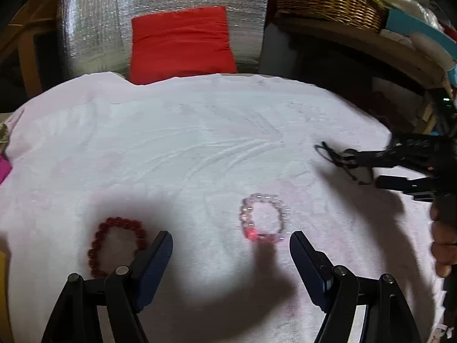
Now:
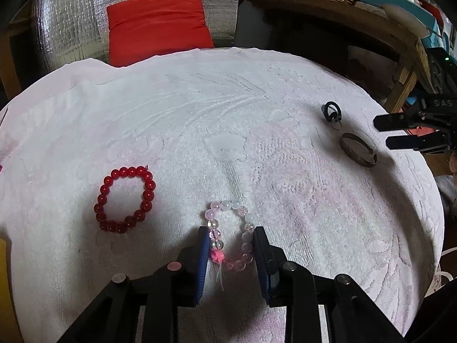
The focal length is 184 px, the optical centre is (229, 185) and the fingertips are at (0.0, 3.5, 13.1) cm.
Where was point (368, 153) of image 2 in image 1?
[386, 212]
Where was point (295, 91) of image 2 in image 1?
[316, 134]
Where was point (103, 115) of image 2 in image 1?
[110, 144]
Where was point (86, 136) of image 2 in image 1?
[90, 167]
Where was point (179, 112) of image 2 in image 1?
[183, 158]
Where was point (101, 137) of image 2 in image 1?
[104, 173]
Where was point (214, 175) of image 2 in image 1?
[210, 243]
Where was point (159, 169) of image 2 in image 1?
[153, 227]
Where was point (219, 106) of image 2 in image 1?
[229, 154]
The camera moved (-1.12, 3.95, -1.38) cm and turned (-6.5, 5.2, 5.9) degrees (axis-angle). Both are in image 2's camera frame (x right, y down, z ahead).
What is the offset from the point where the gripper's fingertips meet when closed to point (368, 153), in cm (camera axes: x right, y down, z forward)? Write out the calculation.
In image 1: (386, 212)
Lens distortion: too large to triangulate
Depth by eye ≈ 19.5 cm
Right of the camera ≈ 19.0 cm
Down from the camera ≈ -4.3 cm
Offset = (right, down, depth) - fingertips = (19.0, -4.3, 19.5) - (0.0, 3.5, 13.1) = (19.0, -7.8, 6.4) cm
Is that point where the fingertips would close? no
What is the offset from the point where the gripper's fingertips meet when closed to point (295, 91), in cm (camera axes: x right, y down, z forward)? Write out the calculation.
In image 1: (316, 134)
Lens distortion: too large to triangulate
Depth by eye ≈ 26.6 cm
Right of the camera ≈ 11.1 cm
Down from the camera ≈ -15.7 cm
Offset = (right, down, depth) - fingertips = (11.1, -15.7, 26.6) - (0.0, 3.5, 13.1) = (11.1, -19.2, 13.5) cm
Is that point where the fingertips would close? no
